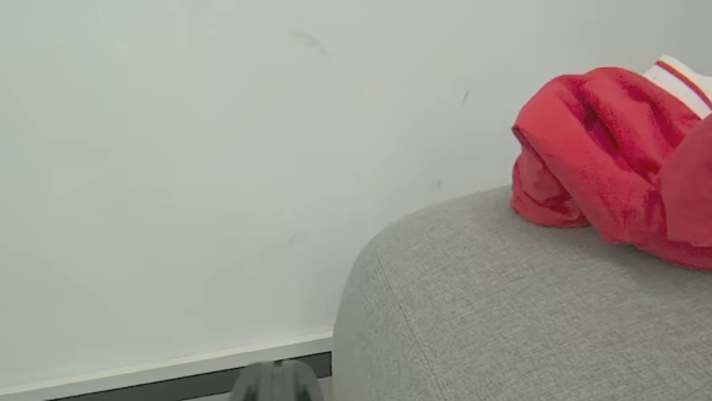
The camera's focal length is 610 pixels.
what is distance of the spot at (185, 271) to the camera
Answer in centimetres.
The camera is 72.2 cm from the spot at (185, 271).
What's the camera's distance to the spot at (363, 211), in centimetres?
I'd estimate 74.2 cm.
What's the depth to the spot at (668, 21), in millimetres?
The camera is 730 mm from the spot at (668, 21).
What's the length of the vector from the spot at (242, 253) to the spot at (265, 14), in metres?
Approximately 0.263 m.
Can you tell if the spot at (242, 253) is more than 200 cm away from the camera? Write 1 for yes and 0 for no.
0
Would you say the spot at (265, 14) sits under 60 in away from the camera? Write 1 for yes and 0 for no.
1
